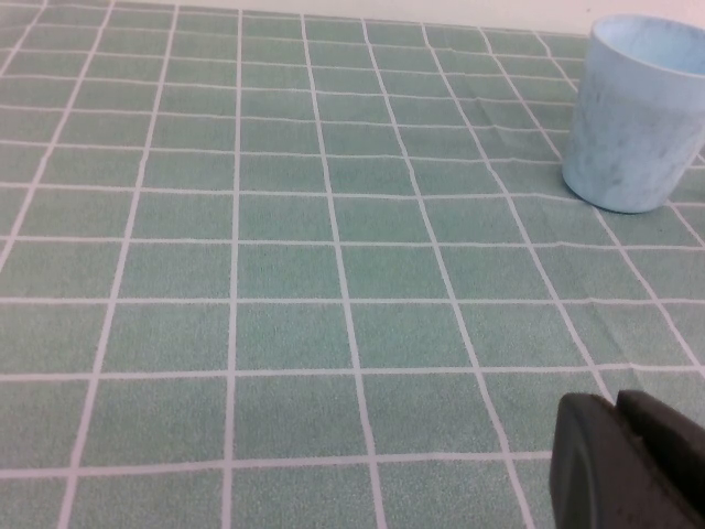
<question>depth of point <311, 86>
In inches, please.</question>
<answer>About 18.2 in</answer>
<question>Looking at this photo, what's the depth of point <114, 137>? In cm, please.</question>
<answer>About 38.3 cm</answer>
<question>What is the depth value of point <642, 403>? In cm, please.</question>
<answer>About 10.7 cm</answer>
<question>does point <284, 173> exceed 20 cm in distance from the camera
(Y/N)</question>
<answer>Y</answer>
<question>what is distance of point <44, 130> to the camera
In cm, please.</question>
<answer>About 38.0 cm</answer>
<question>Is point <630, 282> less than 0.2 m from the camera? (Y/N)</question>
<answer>N</answer>
